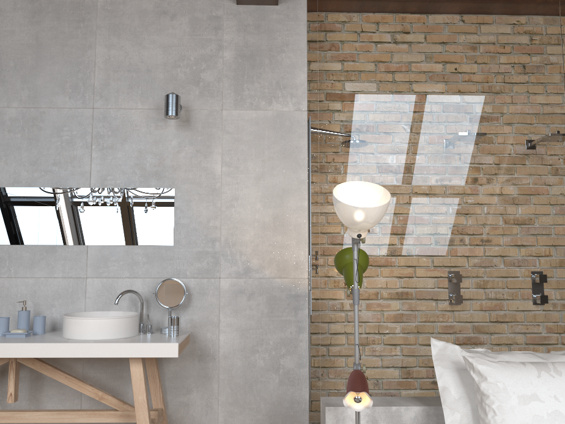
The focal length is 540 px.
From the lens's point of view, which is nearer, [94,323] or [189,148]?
[94,323]

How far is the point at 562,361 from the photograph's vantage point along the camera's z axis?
2.66 metres

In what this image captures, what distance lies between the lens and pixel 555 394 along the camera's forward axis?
236 centimetres

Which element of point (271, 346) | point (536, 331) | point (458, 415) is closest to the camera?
point (458, 415)

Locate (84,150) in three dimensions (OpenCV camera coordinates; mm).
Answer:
(-1319, -412, 3583)

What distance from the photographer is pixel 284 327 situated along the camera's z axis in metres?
3.53

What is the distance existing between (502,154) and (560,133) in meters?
0.36

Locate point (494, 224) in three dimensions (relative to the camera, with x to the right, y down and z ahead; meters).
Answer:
(1.17, 0.07, 3.02)

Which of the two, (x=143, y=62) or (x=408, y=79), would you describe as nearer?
(x=408, y=79)

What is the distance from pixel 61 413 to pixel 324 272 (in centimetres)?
175

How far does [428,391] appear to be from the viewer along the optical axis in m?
2.91

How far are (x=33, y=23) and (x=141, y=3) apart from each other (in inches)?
29.4

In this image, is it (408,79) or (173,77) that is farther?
(173,77)

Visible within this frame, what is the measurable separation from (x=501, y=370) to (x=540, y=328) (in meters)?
0.70

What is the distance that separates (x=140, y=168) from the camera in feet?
11.8

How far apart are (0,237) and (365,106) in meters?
2.46

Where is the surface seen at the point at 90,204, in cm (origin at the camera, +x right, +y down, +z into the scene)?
(-126, -5, 354)

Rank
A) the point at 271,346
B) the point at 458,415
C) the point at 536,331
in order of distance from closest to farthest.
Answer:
the point at 458,415 < the point at 536,331 < the point at 271,346

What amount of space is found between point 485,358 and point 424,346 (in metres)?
0.37

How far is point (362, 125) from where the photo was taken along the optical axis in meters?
3.04

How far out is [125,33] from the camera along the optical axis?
368 cm

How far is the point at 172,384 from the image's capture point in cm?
346

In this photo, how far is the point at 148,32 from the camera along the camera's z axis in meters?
3.69
